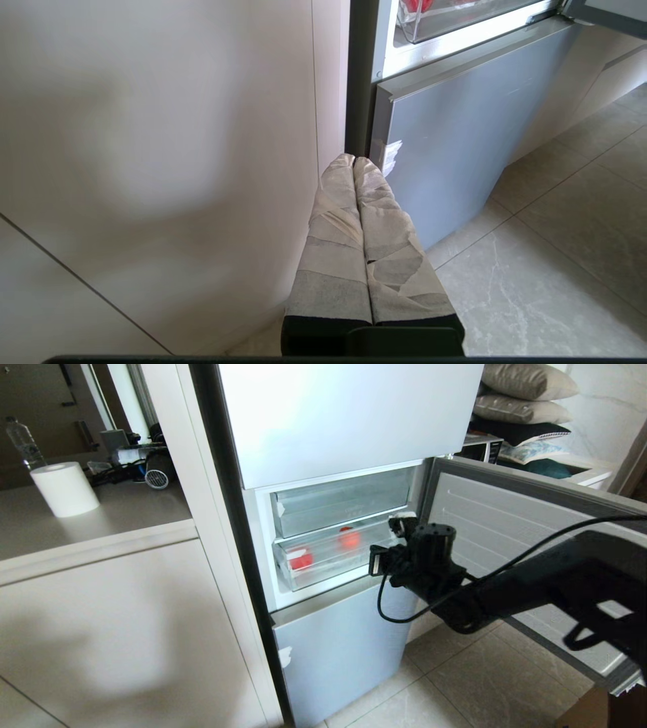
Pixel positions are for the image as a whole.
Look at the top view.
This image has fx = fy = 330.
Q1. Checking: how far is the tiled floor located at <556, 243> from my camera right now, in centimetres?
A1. Somewhere near 122.6 centimetres.

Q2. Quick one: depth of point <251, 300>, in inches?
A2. Around 33.5 inches.

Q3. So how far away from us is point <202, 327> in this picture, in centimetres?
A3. Point <202, 327> sits about 79.6 centimetres away.

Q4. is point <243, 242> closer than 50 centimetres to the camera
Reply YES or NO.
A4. NO

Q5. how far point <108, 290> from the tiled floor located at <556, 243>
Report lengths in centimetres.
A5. Estimated: 140.6 centimetres.

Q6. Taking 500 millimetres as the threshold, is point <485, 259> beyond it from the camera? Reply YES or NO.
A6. YES

